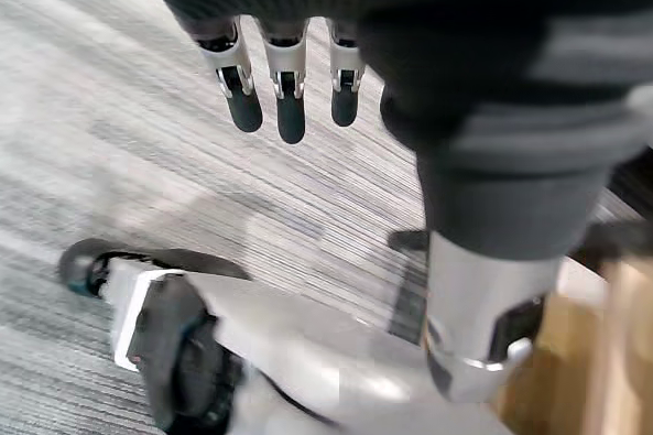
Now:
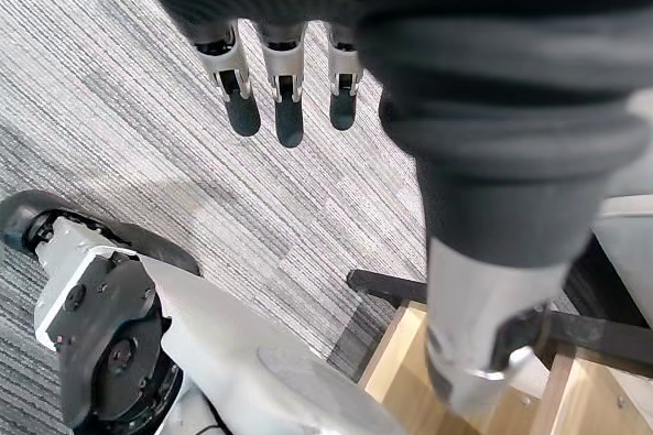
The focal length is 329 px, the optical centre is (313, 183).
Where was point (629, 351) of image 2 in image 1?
out of view
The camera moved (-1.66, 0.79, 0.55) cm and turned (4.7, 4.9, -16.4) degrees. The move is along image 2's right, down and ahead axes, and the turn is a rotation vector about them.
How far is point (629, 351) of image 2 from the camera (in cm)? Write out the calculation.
In image 1: out of view, so can't triangulate
Depth by eye ≈ 18.1 cm
